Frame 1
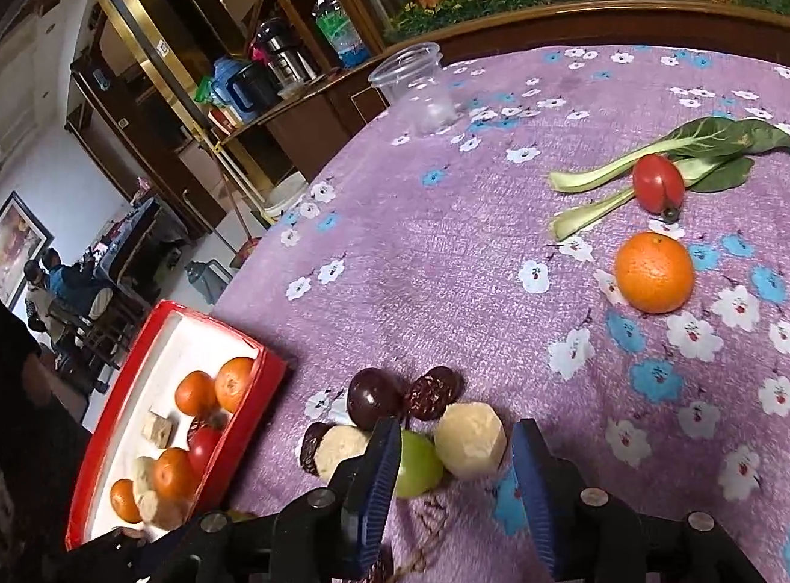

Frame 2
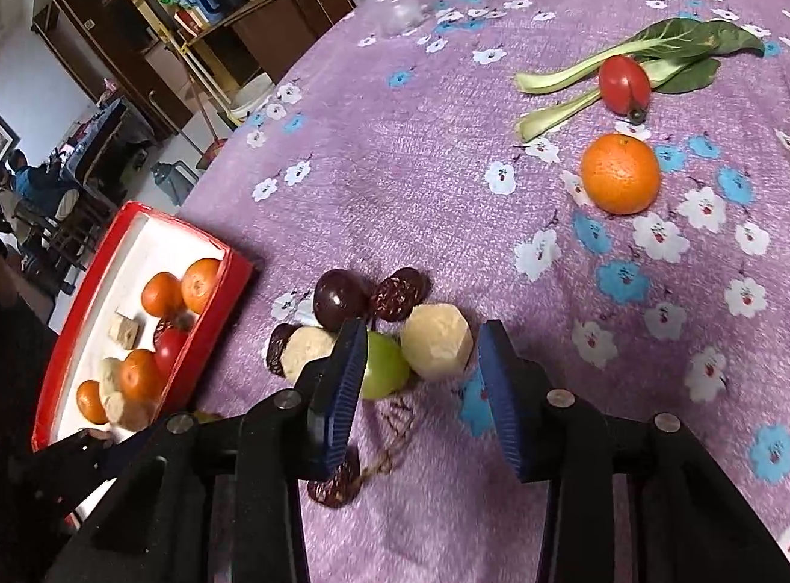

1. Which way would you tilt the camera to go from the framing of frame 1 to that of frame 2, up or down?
down
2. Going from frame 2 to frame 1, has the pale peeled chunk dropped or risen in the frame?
dropped
